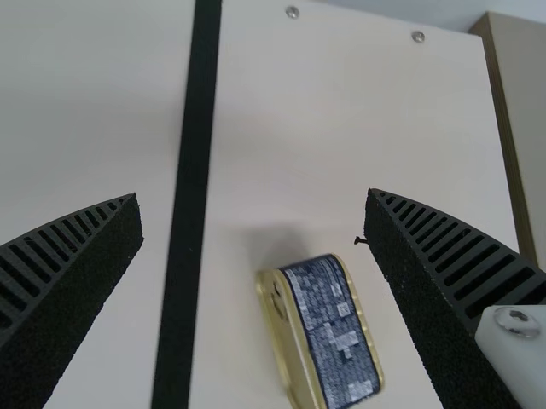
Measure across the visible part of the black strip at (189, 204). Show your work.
True size ≈ 2.4 cm
Edge pixels: (174, 203), (205, 206)
Apparent size = sqrt((205 - 174)^2 + (206 - 203)^2) = 31 px
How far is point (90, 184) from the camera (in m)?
0.253
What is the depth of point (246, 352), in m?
0.243
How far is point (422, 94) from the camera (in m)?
0.341
